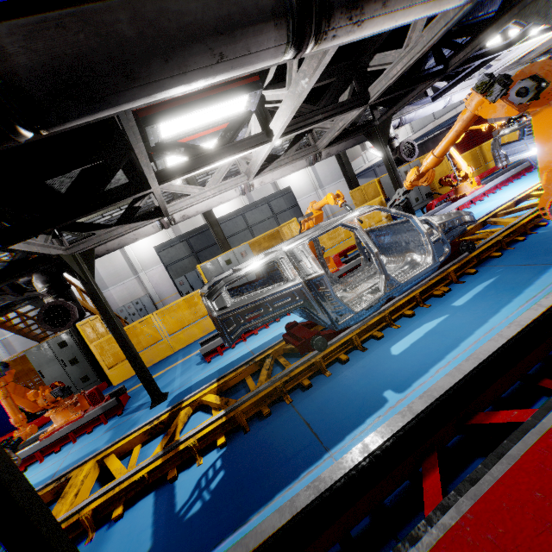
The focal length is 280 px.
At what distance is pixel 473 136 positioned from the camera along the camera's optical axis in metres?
29.5

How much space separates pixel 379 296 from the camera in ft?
13.1

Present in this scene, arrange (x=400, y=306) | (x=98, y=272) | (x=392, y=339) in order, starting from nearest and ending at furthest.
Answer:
(x=392, y=339)
(x=400, y=306)
(x=98, y=272)

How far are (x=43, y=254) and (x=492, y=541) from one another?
585cm

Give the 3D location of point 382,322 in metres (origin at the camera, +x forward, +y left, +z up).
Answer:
(4.38, -1.69, -0.73)

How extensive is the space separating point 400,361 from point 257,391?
190cm

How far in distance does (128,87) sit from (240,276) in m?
2.23

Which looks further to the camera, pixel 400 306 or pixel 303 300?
pixel 400 306

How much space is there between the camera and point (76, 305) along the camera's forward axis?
5500 mm

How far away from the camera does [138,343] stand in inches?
351

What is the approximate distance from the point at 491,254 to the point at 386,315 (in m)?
2.40

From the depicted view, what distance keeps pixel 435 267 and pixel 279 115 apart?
3.27m

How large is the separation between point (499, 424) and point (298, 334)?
289cm

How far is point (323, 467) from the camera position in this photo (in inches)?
98.5

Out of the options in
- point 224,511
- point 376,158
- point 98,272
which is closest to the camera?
point 224,511

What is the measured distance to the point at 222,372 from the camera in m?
5.68

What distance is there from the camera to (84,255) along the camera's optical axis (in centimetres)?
544

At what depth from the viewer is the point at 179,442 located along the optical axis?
3.49 m

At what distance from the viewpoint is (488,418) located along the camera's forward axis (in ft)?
6.72

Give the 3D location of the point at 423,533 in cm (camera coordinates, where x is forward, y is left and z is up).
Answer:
(148, -79, -138)

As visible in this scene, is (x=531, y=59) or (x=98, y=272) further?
(x=98, y=272)

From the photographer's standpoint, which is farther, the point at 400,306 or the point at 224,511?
the point at 400,306

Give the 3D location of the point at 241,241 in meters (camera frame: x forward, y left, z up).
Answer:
(18.52, 2.29, 2.29)
